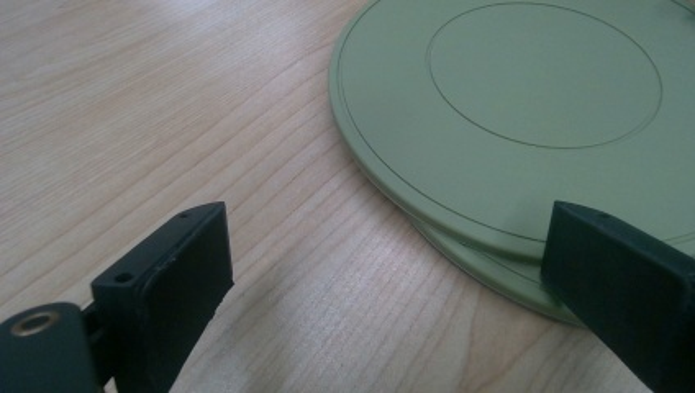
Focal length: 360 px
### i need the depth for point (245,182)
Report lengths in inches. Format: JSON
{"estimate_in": 5.3}

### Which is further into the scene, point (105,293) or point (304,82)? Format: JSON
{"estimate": "point (304,82)"}

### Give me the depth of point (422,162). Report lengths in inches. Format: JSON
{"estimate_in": 4.2}

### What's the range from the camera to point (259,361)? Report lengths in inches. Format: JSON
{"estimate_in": 4.0}

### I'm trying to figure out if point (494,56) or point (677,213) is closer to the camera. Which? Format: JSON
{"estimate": "point (677,213)"}

